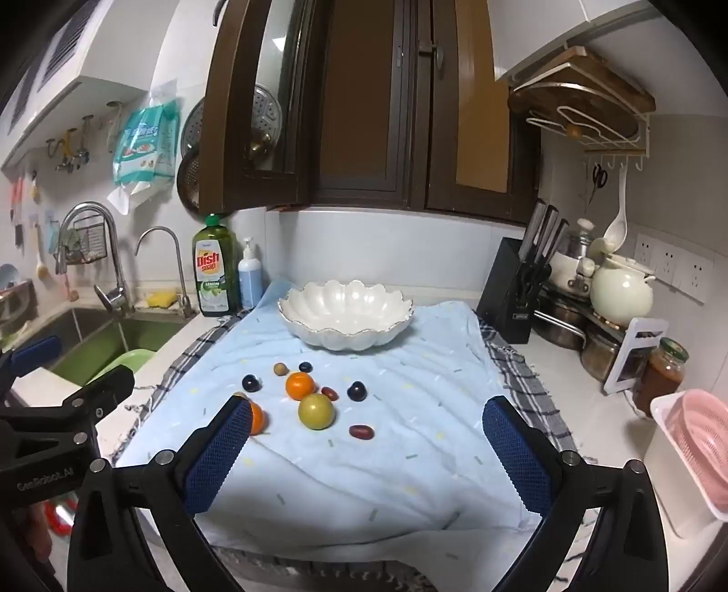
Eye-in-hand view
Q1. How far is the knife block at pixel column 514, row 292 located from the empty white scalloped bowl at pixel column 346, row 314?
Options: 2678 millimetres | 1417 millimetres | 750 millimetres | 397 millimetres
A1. 397 millimetres

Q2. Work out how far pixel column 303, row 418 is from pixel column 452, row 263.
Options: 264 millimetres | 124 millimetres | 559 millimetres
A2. 559 millimetres

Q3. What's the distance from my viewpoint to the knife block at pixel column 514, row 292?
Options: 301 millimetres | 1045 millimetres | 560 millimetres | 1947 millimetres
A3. 560 millimetres

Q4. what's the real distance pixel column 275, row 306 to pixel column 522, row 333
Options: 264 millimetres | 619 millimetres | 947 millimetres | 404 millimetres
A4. 619 millimetres

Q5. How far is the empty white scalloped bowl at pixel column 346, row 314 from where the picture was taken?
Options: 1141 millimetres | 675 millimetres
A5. 675 millimetres

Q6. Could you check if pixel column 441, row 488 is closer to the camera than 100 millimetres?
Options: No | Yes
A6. No

